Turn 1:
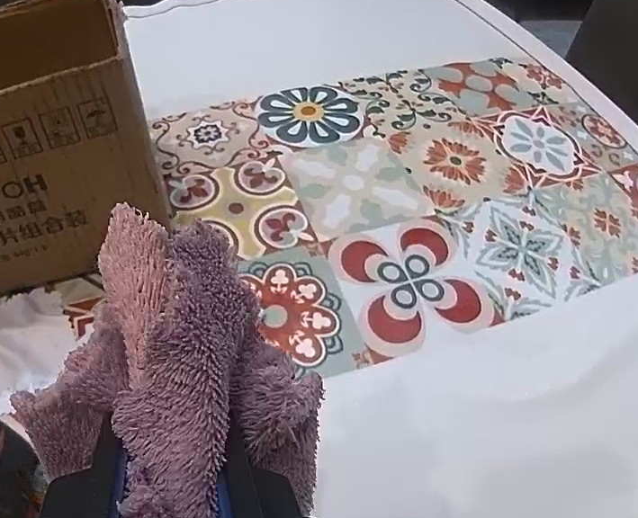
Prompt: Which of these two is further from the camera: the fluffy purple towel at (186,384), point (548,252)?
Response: Point (548,252).

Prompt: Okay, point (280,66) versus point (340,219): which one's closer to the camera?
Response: Point (340,219).

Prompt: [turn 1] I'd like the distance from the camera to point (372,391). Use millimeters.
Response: Around 310 mm.

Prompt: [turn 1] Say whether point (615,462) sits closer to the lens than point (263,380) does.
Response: No.

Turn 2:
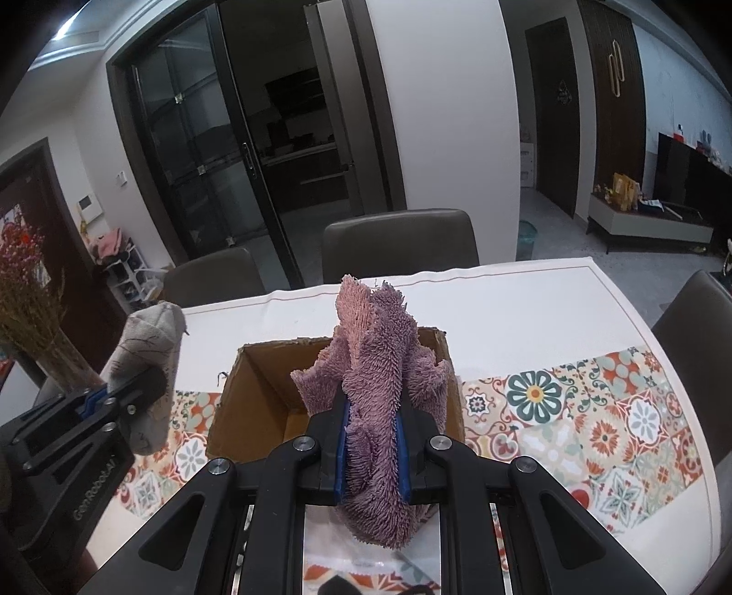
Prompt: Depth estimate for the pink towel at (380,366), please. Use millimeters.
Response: Around 108 mm.

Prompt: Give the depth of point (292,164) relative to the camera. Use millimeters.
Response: Around 3000 mm.

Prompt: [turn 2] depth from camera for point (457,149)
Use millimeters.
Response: Around 1105 mm.

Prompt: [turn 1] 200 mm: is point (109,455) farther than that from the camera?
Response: No.

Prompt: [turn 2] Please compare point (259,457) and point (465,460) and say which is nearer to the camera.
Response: Point (465,460).

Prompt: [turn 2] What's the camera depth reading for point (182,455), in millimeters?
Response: Around 373 mm.

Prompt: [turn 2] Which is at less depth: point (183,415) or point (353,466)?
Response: Point (353,466).

